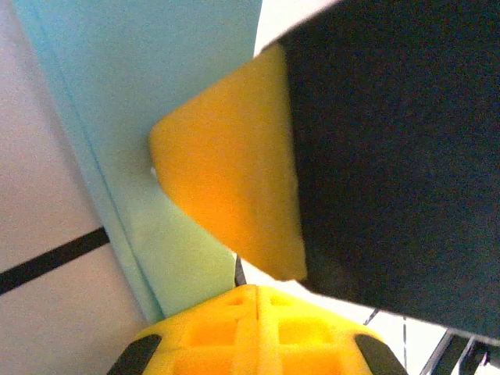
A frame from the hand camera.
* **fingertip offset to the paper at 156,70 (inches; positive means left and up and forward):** [0.8, 2.6, 0.0]
